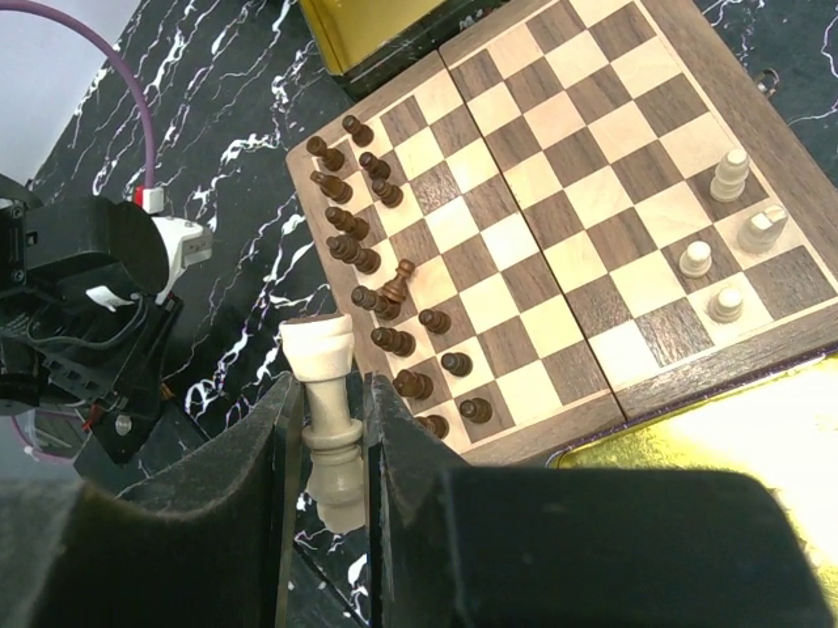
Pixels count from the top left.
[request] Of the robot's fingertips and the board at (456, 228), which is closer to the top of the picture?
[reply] The board at (456, 228)
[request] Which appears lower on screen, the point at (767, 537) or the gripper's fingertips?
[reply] The point at (767, 537)
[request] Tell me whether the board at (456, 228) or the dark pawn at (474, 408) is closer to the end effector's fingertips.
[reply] The dark pawn
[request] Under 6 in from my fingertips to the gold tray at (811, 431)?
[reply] No
